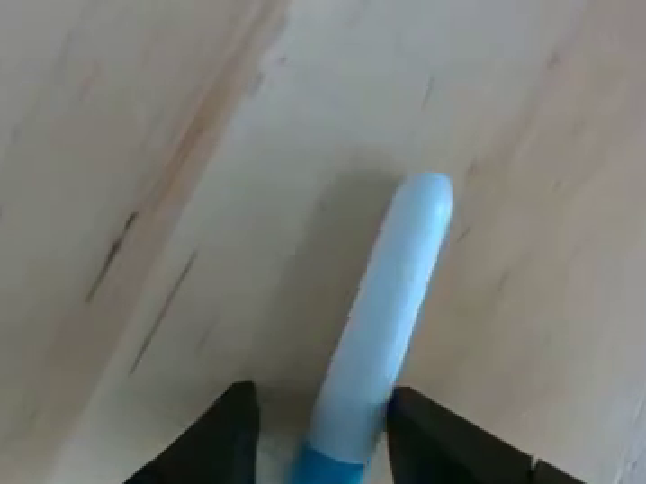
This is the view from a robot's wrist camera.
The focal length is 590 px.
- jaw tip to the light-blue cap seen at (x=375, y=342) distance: 1 inch
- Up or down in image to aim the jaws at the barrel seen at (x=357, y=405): Up
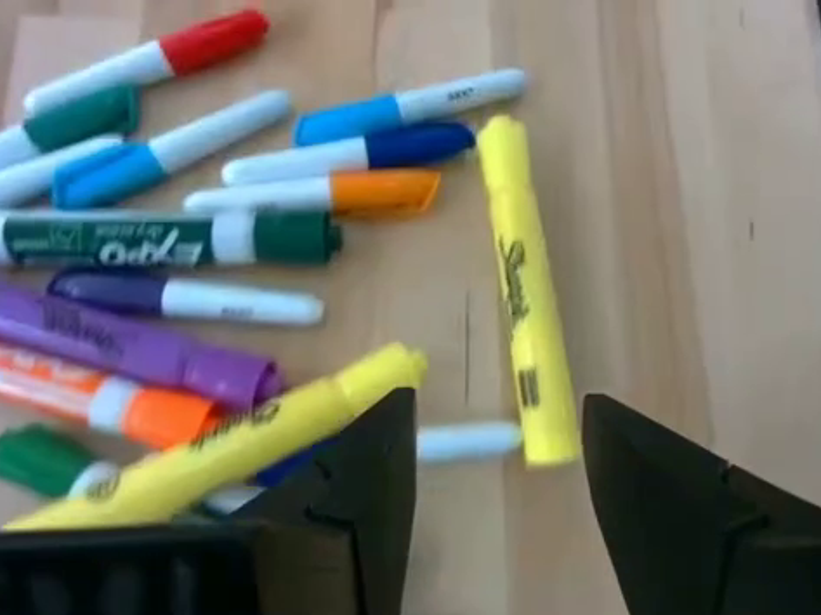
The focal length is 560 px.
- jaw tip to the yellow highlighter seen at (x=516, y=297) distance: 3 inches
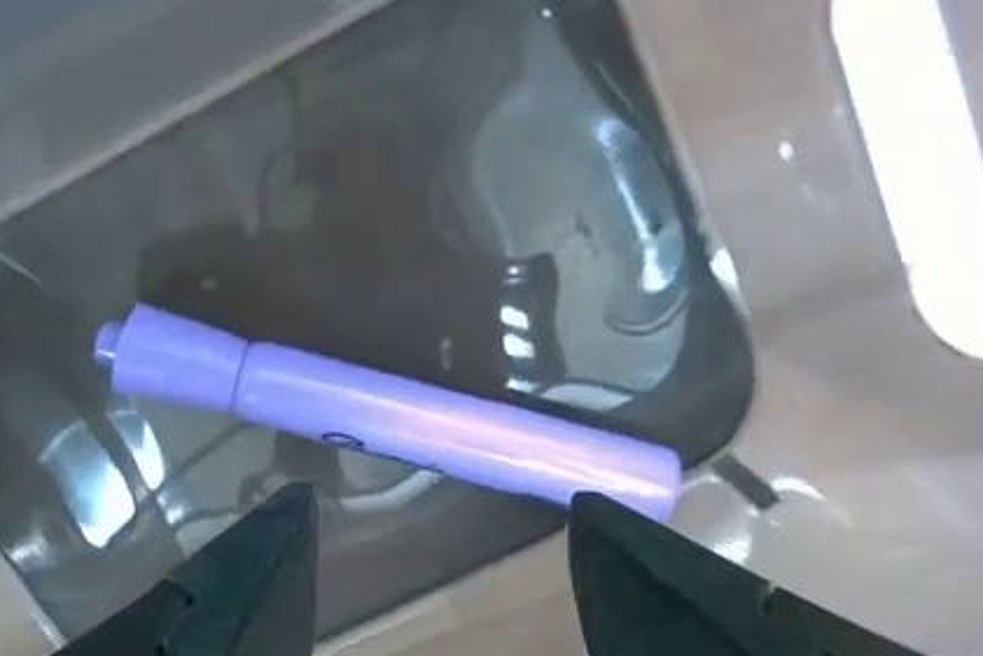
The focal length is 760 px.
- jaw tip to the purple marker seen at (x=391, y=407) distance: 2 inches
